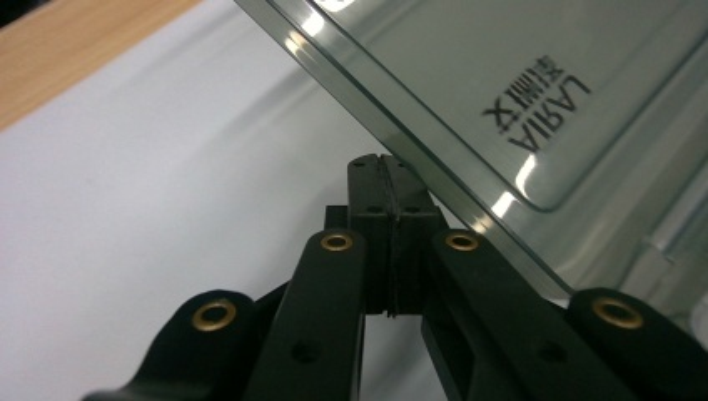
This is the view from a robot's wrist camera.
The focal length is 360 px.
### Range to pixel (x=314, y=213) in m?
Approximately 0.113 m

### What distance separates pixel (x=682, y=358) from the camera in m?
Approximately 0.052 m

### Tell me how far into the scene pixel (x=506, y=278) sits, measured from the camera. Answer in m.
Approximately 0.066 m

